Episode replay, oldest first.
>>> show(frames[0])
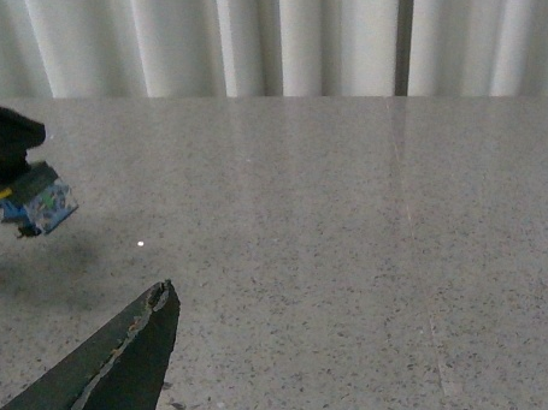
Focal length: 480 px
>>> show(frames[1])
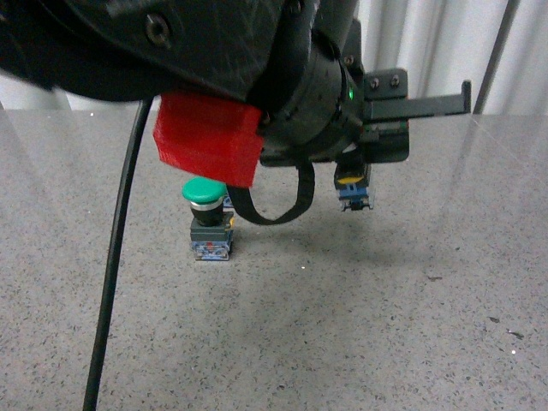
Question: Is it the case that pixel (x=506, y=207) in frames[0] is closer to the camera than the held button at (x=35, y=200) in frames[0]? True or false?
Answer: False.

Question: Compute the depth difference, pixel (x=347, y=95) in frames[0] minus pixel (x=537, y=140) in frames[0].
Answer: Around 7.2 inches deeper.

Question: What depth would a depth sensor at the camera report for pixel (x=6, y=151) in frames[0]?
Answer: I'd say 11.0 inches.

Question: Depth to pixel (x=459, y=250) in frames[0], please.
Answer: It's roughly 13.9 inches from the lens.

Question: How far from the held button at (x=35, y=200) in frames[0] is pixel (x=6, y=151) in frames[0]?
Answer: Estimated: 1.7 inches.

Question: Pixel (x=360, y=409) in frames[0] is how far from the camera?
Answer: Close to 9.9 inches.

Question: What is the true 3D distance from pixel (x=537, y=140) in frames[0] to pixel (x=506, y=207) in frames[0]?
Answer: About 6.4 inches, straight-line.

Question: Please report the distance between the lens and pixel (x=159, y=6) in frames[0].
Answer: 25.4 inches, roughly.

